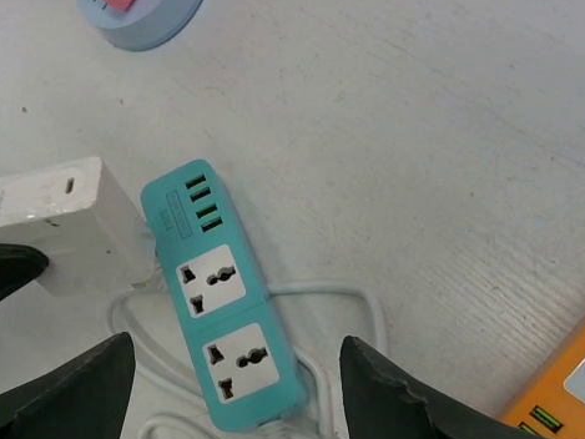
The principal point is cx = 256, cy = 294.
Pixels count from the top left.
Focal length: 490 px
### Taking the point where the gripper's fingers meet when closed as the origin, give the x, y, z location of the adapter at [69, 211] in m along the camera axes, x right, y down, z forward.
(-0.065, -0.048, 0.038)

### What are the components, in m, of the vector that starts at the fingertips and ends at the teal power strip? Use camera axes x right, y down, z forward.
(-0.002, 0.013, 0.108)

